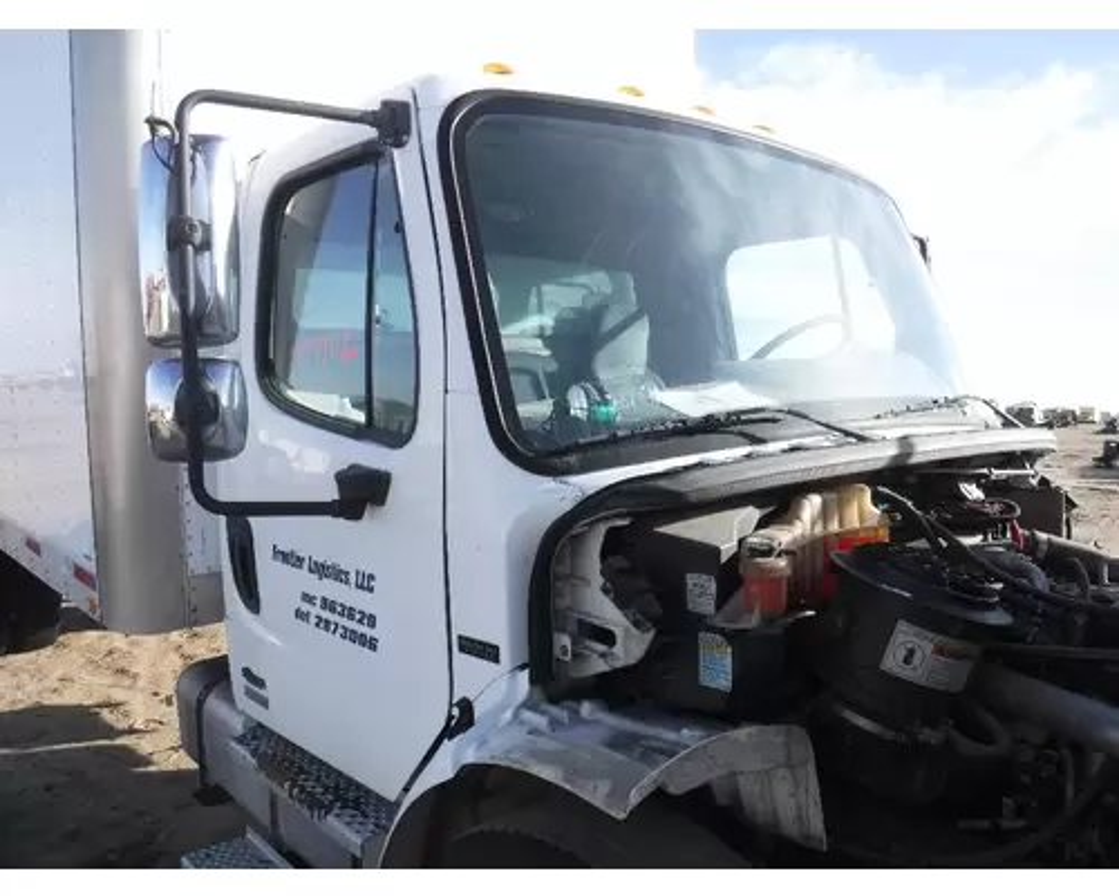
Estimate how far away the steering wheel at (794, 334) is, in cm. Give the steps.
Edges: (748, 358), (840, 317)
Physical span ≈ 28.5 cm
Span in the image = √((840 − 748)² + (358 − 317)²) = 101 px
Focal length ≈ 1050 px
Depth = focal length × physical span ÷ span in the image = 1050 × 28.5 ÷ 101 = 296.3 cm
